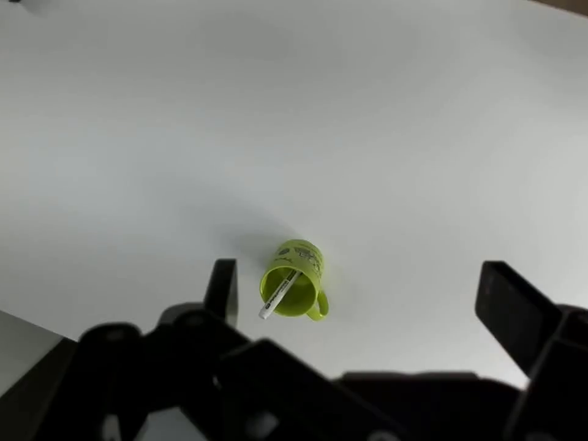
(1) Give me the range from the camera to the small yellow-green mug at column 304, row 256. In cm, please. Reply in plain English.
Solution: Close to 67.0 centimetres.
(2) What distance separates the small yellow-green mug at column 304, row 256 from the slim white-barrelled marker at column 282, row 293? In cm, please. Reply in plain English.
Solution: It comes to 6.3 centimetres.
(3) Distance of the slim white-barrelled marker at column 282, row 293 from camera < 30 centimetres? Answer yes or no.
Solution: no
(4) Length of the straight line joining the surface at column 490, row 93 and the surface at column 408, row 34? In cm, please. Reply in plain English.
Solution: About 13.0 centimetres apart.
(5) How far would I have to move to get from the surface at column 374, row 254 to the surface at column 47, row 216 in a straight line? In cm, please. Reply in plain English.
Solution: Just about 58.1 centimetres.
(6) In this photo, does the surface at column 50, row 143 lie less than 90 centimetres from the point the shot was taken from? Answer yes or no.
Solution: yes
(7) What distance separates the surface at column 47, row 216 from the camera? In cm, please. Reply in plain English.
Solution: It's about 79.5 centimetres away.
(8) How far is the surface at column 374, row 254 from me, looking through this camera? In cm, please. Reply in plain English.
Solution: I'd estimate 70.8 centimetres.
